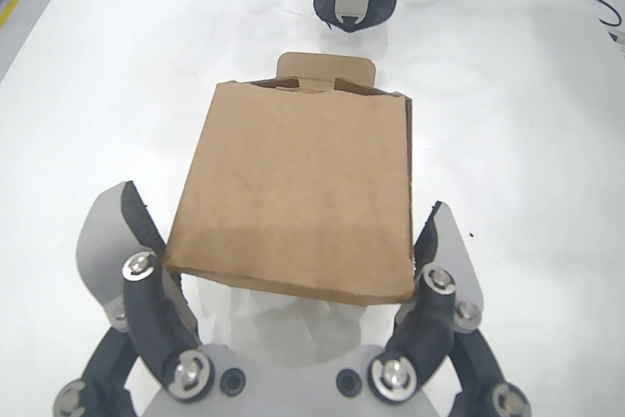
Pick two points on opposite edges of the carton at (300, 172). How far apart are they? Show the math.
Physical span ≈ 7.7 cm
Endpoints: (194, 157), (410, 189)
Apparent span = √((410 − 194)² + (189 − 157)²) = 218 px
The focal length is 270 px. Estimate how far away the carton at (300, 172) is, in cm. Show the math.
Depth = focal length × physical span / apparent span = 270 × 7.7 / 218 = 9.5 cm
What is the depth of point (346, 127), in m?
0.101
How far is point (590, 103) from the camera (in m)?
0.196
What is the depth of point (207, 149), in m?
0.101
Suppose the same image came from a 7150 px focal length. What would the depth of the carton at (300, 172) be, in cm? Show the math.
Depth = focal length × physical span / apparent span = 7150 × 7.7 / 218 = 252.5 cm
